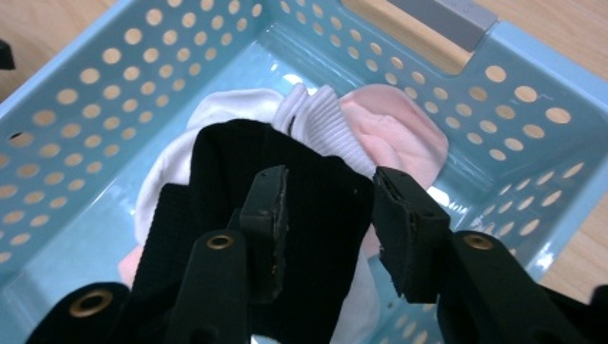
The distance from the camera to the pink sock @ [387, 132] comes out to 18.7 centimetres.
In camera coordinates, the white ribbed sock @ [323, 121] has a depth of 16.8 centimetres.
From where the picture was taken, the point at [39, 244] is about 20.1 centimetres away.
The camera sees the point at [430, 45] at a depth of 15.0 centimetres.
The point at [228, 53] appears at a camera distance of 22.0 centimetres.
